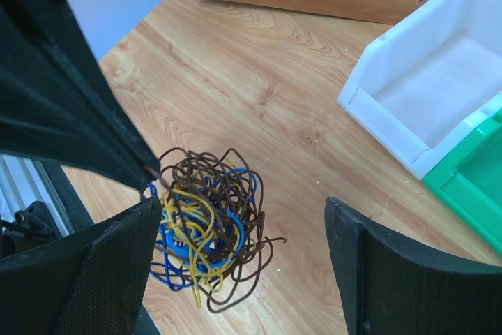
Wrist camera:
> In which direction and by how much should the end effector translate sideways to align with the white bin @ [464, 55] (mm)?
Right by 240 mm.
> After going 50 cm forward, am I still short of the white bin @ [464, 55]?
No.
